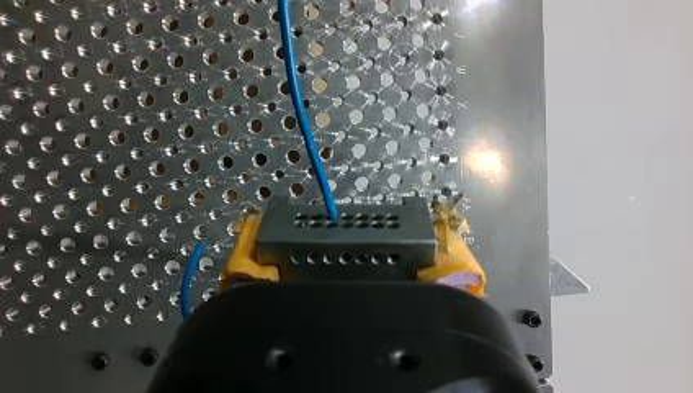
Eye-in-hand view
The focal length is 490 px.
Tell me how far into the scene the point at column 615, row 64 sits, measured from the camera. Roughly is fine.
307 mm
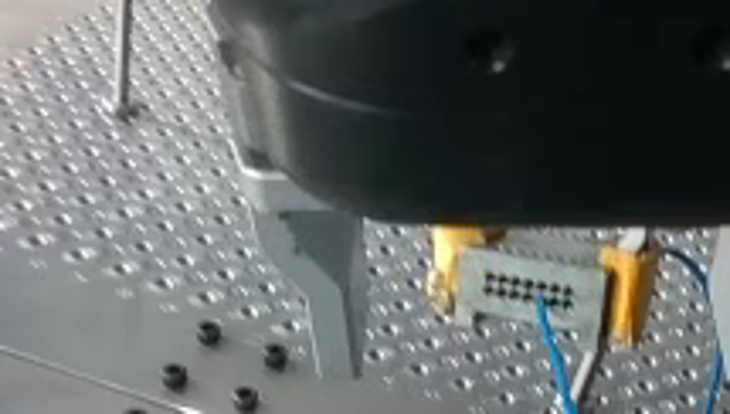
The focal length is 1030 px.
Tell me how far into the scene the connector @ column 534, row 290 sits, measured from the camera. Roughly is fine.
309 mm
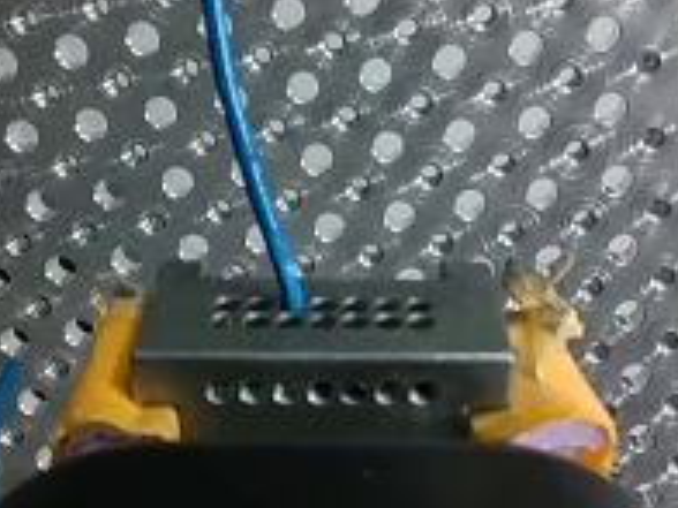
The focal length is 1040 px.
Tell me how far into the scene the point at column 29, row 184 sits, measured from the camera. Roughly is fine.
320 mm
